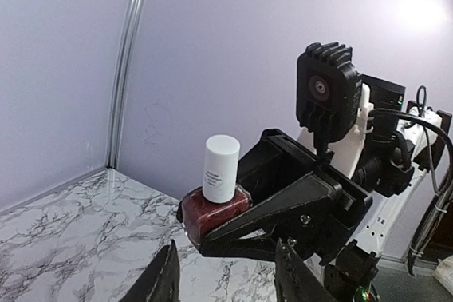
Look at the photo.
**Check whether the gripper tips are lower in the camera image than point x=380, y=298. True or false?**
False

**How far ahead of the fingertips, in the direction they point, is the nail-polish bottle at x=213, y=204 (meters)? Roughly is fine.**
0.04 meters

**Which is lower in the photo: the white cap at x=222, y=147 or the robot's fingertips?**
The robot's fingertips

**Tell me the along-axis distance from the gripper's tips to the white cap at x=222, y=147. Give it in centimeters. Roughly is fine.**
4 centimeters

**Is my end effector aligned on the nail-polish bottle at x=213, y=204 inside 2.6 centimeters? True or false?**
True

